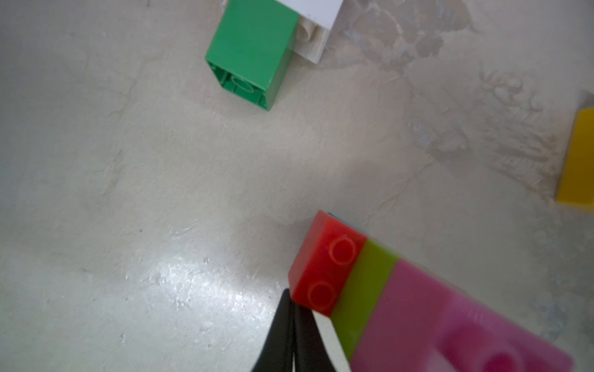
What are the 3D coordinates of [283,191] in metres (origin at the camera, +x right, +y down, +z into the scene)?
(-0.006, 0.005, 0.135)

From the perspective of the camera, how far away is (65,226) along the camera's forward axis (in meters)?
0.12

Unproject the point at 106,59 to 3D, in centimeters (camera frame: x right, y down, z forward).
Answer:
(-11.1, -6.8, 12.3)

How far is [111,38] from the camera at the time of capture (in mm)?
123

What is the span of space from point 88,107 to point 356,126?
0.536 feet

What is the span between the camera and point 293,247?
0.14 m

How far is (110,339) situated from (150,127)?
0.399 feet

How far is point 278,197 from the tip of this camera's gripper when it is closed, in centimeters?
5.9

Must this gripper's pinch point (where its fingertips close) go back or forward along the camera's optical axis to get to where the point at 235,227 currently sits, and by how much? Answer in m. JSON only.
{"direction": "forward", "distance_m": 0.037}

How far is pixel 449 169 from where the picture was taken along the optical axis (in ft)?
0.48

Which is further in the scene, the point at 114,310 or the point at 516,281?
the point at 516,281

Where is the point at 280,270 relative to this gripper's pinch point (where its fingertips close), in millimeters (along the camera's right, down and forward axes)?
(-9, 1, 40)

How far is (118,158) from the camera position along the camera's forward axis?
0.409ft

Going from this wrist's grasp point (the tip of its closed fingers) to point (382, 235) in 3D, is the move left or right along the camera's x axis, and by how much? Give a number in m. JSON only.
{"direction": "right", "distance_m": 0.060}

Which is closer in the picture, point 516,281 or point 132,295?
point 132,295

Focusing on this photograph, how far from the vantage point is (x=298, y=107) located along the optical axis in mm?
135

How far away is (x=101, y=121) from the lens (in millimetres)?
124

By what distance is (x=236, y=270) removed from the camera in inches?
5.21

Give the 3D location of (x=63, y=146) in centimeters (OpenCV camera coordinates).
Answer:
(-13.5, -2.0, 12.2)

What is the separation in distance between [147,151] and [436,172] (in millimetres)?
188

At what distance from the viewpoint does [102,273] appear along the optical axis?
0.410 feet

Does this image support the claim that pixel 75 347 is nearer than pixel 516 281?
Yes

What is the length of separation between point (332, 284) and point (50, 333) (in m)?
0.17

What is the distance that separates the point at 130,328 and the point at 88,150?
0.336ft

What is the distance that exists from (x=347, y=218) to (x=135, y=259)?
134mm
